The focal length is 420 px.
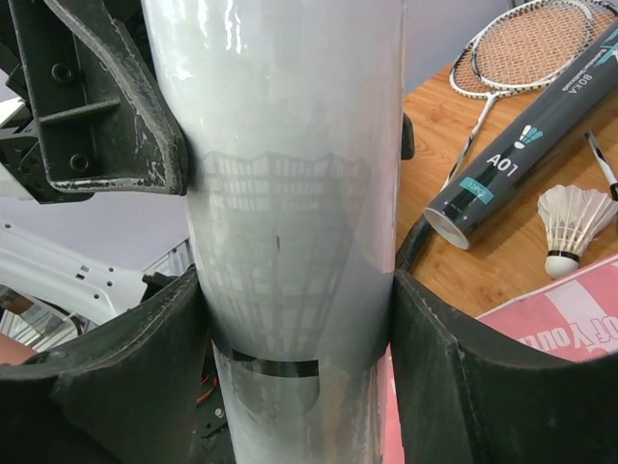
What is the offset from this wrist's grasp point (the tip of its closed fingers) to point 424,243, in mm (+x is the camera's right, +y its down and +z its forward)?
(147, -4, 350)

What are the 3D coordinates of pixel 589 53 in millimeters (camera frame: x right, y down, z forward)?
(309, -196, 458)

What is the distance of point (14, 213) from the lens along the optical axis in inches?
25.88

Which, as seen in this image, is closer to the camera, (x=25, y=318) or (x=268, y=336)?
(x=268, y=336)

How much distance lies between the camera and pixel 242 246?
0.354 feet

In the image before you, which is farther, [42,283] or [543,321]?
[42,283]

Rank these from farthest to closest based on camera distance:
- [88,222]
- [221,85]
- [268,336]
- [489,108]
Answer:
[88,222], [489,108], [268,336], [221,85]

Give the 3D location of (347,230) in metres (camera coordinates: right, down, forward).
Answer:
(0.010, 0.000, 0.108)

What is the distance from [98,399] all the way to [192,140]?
61mm

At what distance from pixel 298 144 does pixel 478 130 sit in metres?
0.557

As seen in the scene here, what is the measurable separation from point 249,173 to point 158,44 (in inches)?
1.48

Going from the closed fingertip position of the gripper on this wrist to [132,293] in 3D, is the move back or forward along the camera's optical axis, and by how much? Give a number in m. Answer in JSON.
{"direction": "forward", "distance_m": 0.305}

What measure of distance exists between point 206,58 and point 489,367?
0.083m

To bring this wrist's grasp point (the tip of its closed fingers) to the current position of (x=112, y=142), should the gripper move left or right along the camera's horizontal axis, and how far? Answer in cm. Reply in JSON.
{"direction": "left", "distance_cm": 4.9}

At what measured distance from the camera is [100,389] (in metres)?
0.066

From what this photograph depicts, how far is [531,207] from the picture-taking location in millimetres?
466

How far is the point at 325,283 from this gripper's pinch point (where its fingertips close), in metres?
0.041

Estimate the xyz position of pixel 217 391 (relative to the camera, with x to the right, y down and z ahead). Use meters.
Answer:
(-0.112, 0.196, 0.505)

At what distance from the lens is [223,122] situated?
95 mm

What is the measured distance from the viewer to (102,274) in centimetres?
44.6

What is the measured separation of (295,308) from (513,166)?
1.305 feet

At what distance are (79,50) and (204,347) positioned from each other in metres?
0.101

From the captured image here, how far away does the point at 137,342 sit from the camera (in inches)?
3.26

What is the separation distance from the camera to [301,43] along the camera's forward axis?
8.8cm

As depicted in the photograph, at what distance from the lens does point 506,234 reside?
46.0 cm

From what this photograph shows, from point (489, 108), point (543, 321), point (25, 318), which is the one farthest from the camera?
point (25, 318)

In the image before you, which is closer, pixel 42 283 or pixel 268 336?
pixel 268 336
